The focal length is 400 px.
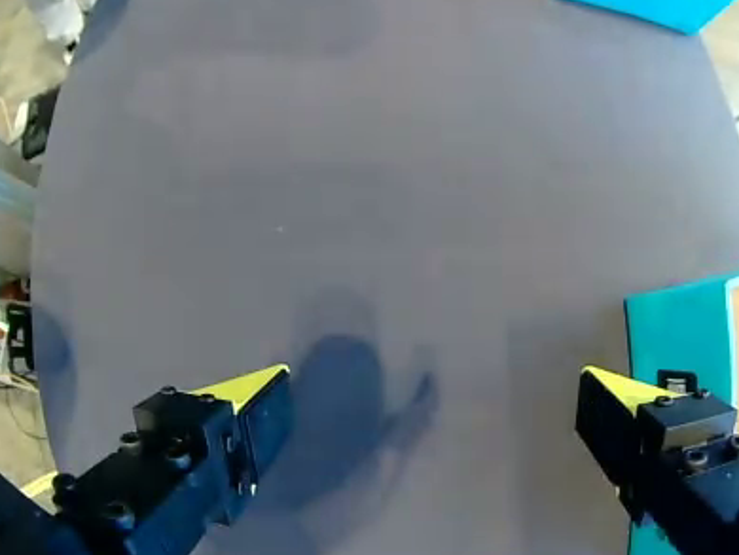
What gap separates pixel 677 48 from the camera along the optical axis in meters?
0.405

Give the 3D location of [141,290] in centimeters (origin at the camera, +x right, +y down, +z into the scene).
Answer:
(-21.8, 1.9, 33.5)

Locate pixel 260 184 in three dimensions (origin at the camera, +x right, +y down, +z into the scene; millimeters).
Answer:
(-102, -82, 351)

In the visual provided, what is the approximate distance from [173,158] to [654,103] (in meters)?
0.581

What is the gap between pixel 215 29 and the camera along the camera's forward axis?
36.3cm

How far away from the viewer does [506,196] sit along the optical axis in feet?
1.189

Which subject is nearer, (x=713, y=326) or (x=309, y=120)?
(x=713, y=326)

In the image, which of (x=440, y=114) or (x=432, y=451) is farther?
(x=440, y=114)

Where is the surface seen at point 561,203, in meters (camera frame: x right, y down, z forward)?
(0.194, -0.073, 0.365)

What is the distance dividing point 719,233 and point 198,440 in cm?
58.6

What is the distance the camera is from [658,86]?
39.2cm

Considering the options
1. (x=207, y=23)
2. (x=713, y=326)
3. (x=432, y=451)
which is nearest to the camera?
(x=713, y=326)

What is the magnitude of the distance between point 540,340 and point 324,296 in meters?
0.204

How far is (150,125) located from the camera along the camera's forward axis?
0.350m

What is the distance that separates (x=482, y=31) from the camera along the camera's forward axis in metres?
0.380

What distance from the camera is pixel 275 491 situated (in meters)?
0.326

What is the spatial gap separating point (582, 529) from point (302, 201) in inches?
17.90

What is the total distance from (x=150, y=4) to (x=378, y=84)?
1.082 feet

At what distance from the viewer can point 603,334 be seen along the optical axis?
0.355m

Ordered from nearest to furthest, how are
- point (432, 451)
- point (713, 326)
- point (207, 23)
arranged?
point (713, 326)
point (432, 451)
point (207, 23)

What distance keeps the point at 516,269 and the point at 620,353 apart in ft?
0.501

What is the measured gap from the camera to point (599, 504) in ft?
1.106

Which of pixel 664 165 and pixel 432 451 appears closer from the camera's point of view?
pixel 432 451
